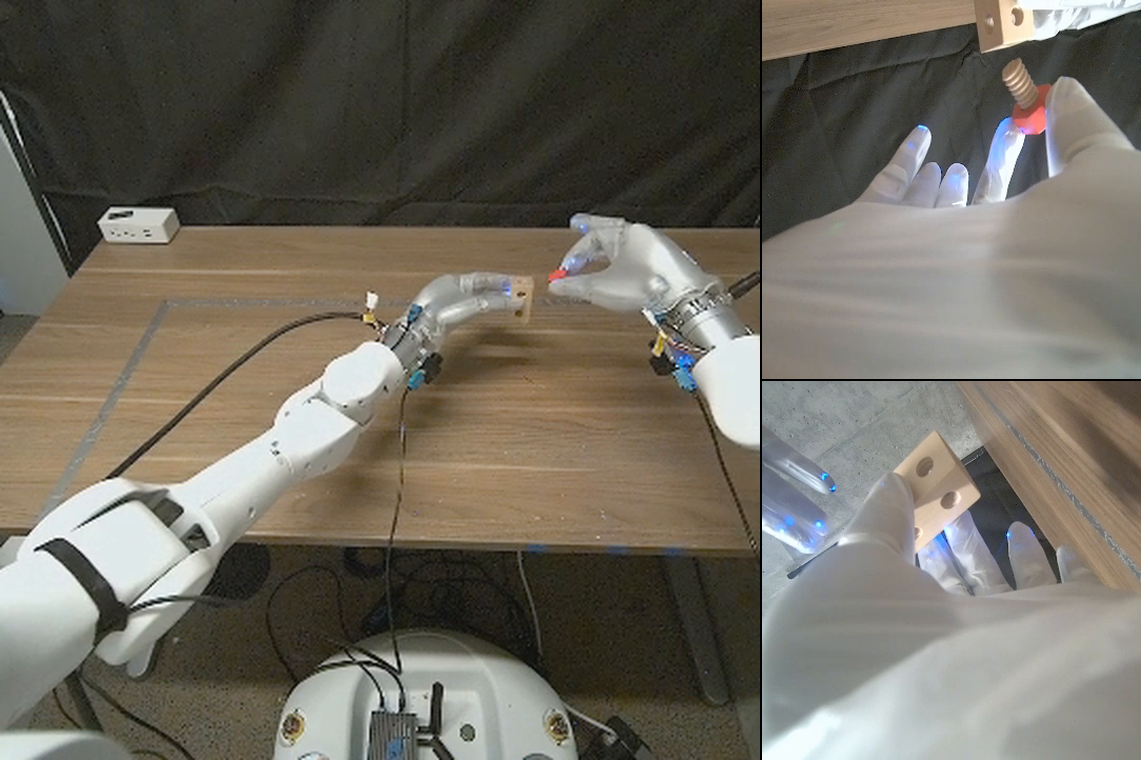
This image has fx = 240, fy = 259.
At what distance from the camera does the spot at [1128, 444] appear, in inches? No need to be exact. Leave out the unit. 6
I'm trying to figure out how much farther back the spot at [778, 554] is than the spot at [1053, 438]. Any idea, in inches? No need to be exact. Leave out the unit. 29
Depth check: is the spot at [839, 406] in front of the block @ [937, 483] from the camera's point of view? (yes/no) No.
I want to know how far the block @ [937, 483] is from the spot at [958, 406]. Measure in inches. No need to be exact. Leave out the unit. 30
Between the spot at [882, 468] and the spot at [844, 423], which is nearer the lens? spot at [844, 423]
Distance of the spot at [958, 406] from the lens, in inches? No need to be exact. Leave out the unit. 30
